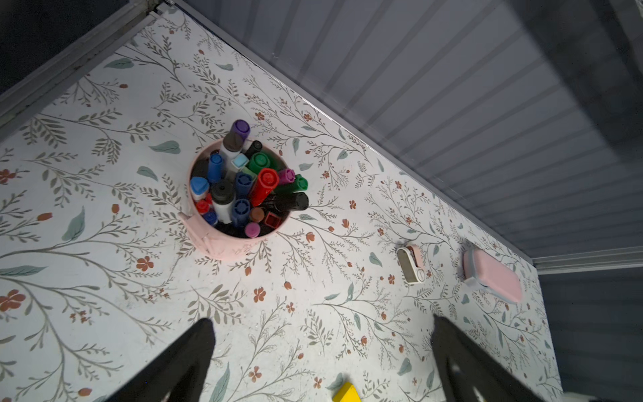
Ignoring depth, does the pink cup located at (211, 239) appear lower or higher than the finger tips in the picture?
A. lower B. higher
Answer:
B.
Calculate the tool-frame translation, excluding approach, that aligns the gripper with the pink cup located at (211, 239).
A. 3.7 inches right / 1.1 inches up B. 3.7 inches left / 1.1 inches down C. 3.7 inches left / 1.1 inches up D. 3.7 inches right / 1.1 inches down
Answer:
B.
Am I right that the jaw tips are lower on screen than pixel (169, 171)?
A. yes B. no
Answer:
A.
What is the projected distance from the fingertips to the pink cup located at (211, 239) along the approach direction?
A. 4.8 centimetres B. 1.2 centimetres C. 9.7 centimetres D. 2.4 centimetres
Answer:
C.
